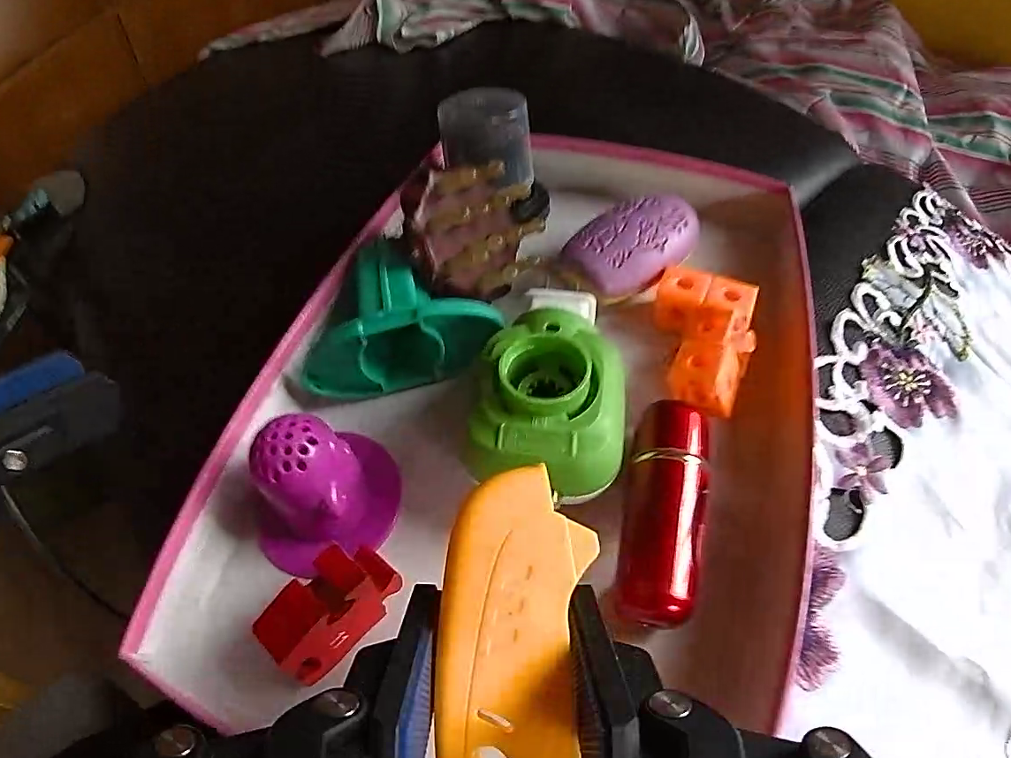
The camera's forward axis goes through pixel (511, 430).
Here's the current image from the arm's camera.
Operator: Provide the 3D position vector of the red lipstick-like tube in the camera's frame, axes x right, y up, z backward, in cm.
Robot: 5.0, -0.5, -15.7
Operator: Find the green toy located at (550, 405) in the camera frame (x right, y up, z backward) and report its coordinates in cm.
Robot: 1.4, 1.4, -15.1
